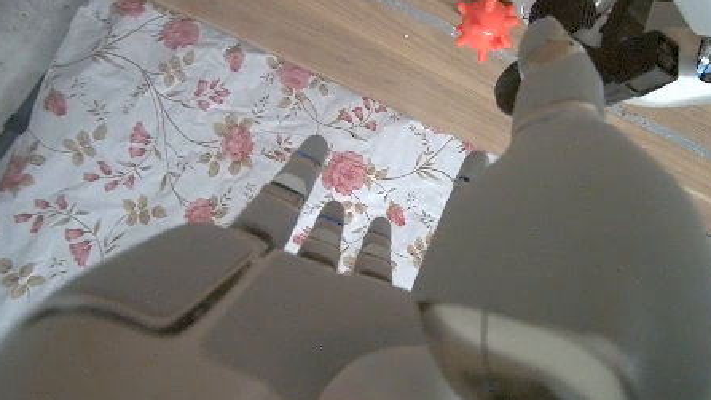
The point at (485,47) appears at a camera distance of 35.8 cm.
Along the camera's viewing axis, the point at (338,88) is 69.1 cm out.
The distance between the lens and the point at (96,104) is 65.1 cm.
